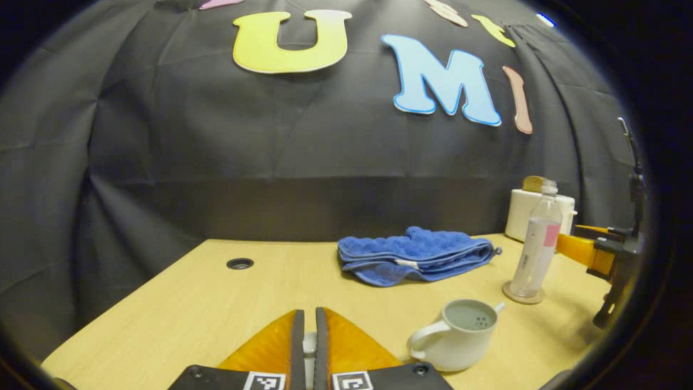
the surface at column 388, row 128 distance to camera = 22.2 in
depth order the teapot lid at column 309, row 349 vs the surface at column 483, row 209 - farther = the surface at column 483, row 209
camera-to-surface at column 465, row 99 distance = 22.3 in
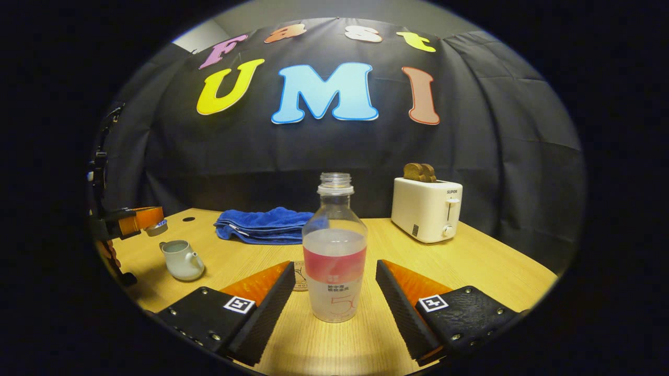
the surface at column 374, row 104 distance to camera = 20.4 in
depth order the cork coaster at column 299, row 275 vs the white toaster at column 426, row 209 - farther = the white toaster
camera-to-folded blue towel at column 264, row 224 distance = 16.4 in
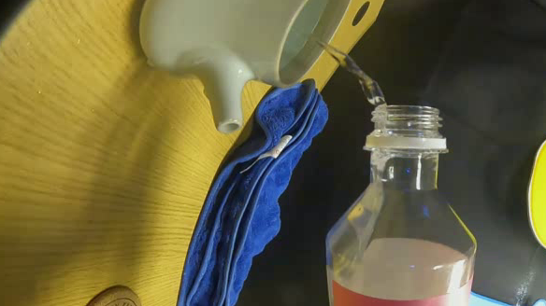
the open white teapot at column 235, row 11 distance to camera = 4.1 in
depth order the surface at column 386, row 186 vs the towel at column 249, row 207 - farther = the towel at column 249, row 207
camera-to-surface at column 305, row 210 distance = 19.9 in
